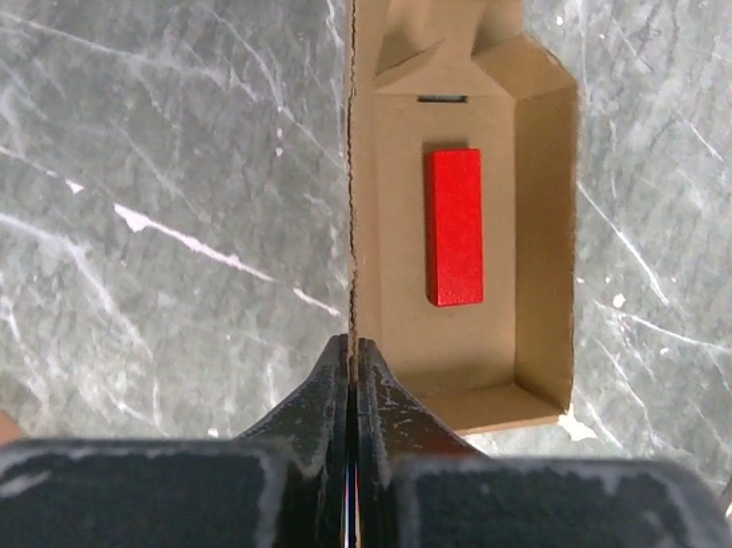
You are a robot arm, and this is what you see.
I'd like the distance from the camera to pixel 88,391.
The depth is 306 millimetres.
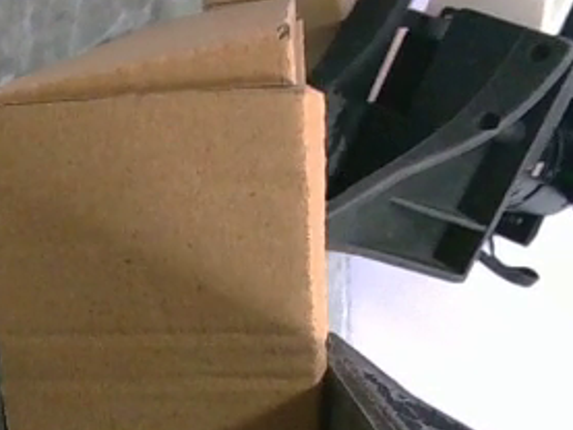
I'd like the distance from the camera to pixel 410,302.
The depth is 782 millimetres.
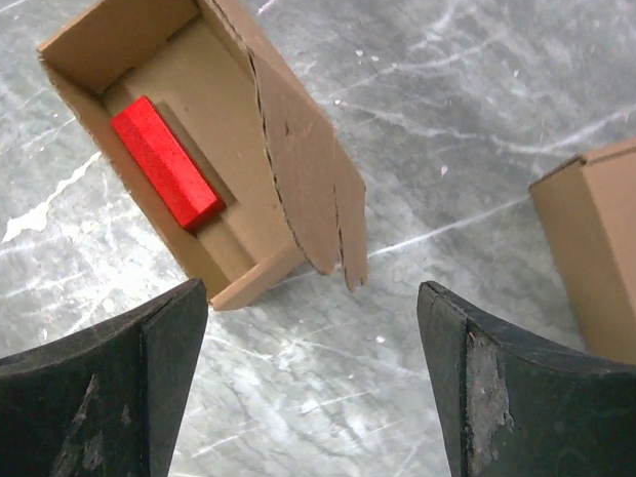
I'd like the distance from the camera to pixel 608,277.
The depth is 178 millimetres.
